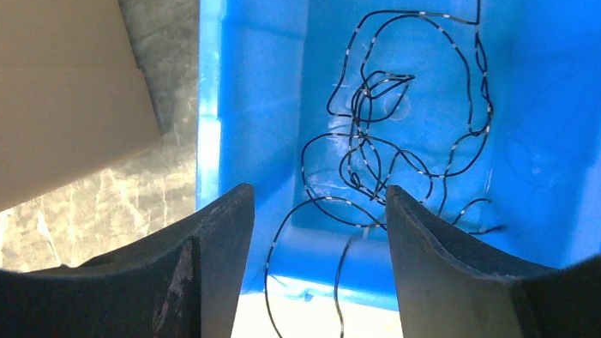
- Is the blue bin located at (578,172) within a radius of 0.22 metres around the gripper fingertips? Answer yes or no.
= yes
